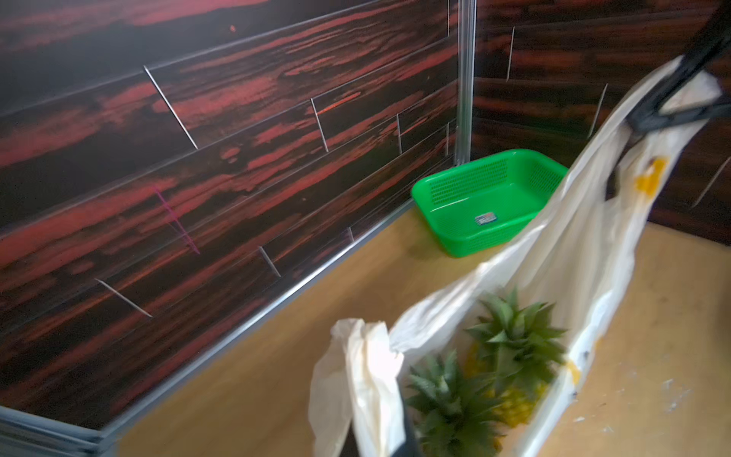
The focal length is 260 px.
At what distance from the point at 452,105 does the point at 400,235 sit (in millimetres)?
435

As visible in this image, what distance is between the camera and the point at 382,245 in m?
0.709

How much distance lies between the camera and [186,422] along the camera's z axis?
1.576 ft

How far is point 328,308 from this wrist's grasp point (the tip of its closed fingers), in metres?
0.526

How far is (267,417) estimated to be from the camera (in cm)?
45.8

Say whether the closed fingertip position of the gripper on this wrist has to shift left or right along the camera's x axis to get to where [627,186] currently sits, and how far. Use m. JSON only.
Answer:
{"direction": "right", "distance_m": 0.184}

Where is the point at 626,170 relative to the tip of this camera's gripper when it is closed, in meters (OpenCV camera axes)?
(0.183, -0.092, 0.090)

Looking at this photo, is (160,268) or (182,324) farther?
(182,324)

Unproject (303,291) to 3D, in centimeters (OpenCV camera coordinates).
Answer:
(-18.1, 14.4, 65.1)

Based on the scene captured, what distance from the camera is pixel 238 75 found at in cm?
42.0

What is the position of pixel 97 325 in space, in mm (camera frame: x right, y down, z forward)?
(-473, 149, 436)

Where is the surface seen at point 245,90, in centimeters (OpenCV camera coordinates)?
(-21.9, -22.4, 43.4)

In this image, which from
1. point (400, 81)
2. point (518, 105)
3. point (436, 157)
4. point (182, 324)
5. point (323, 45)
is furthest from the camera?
point (436, 157)

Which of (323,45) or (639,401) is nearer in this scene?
(639,401)

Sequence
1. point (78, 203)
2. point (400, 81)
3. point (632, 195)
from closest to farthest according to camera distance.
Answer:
point (632, 195) < point (78, 203) < point (400, 81)

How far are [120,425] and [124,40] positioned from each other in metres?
0.641

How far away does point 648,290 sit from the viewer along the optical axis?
0.488 m

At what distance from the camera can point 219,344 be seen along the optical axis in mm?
590

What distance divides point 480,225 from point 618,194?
0.500 metres

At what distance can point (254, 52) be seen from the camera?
16.64 inches

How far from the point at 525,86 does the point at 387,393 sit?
32.94 inches

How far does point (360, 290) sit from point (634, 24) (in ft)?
2.458

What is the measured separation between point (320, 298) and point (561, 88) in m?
0.764

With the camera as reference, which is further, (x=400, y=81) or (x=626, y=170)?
(x=400, y=81)

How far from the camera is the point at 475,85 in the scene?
787 mm

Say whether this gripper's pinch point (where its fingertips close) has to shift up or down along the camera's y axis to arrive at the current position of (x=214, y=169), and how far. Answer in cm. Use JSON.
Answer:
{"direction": "up", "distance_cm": 15.2}

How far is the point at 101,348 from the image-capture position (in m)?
0.455
